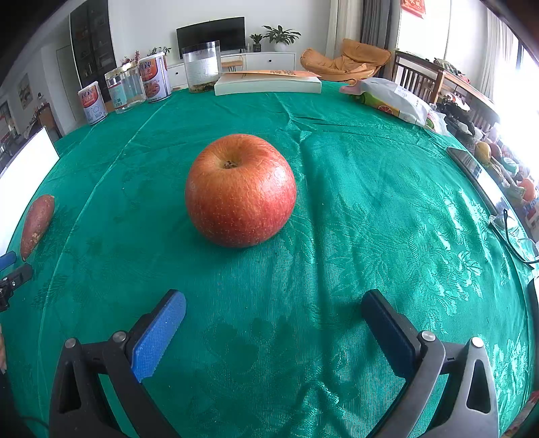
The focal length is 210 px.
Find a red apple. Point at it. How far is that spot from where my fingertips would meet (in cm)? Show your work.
Where the fingertips would meet: at (274, 289), depth ≈ 12.9 cm
Red apple: at (240, 186), depth ≈ 9.4 cm
Forward = object depth − fingertip depth = 9.4 − 12.9 = -3.5 cm
Right of the fingertips ≈ -1.6 cm
Down from the fingertips ≈ -5.8 cm
Distance = √(forward² + right² + down²) = √((-3.5)² + (-1.6)² + (-5.8)²) = 7.0 cm
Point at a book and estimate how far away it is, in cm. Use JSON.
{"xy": [231, 83], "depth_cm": 31.2}
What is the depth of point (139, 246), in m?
0.133
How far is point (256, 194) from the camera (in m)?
0.097
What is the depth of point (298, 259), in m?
0.128
